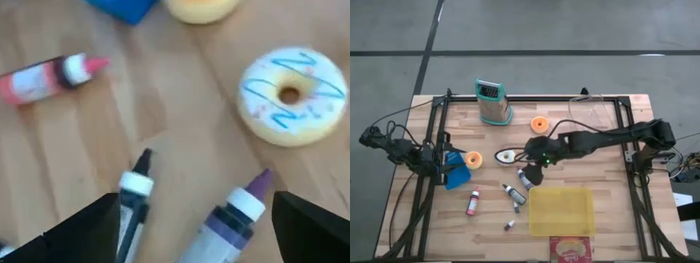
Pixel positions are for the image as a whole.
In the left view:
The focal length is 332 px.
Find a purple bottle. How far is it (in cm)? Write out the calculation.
Location: (212, 248)
Opposite edges: (203, 224), (241, 252)
Size in pixels = √((241 − 203)² + (252 − 224)²) = 47 px
Actual size ≈ 3.3 cm
Depth = focal length × actual size / size in pixels = 332 × 3.3 / 47 = 23.3 cm
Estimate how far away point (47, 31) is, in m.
0.387
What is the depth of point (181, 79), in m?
0.316
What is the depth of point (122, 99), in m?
0.328
